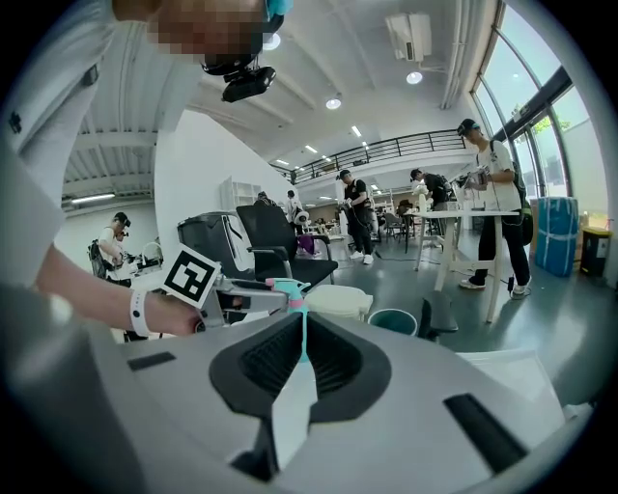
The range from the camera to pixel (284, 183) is 4.42 m.
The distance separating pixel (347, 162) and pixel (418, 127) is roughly 3.19 m.
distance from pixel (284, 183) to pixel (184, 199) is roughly 2.98 m
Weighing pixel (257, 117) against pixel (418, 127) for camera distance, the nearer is pixel (418, 127).
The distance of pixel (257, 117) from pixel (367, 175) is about 5.39 m.
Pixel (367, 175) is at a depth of 4.88 m.
